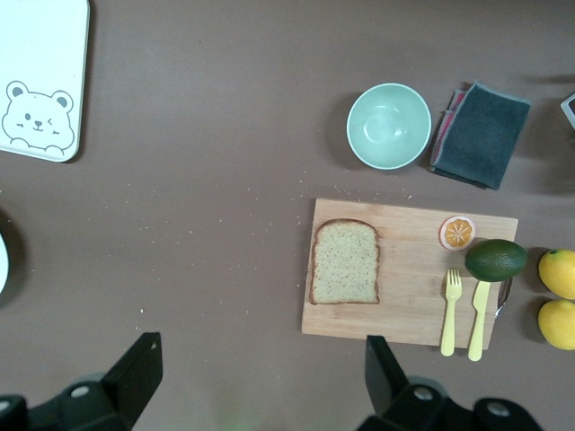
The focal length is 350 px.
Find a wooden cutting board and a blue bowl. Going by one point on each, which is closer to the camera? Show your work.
Wooden cutting board: at (408, 314), depth ≈ 59.4 cm
Blue bowl: at (390, 117), depth ≈ 52.7 cm
Comparison: 52.7 < 59.4
Closer to the camera: blue bowl
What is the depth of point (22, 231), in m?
0.593
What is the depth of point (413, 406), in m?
0.099
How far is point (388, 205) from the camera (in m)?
0.560
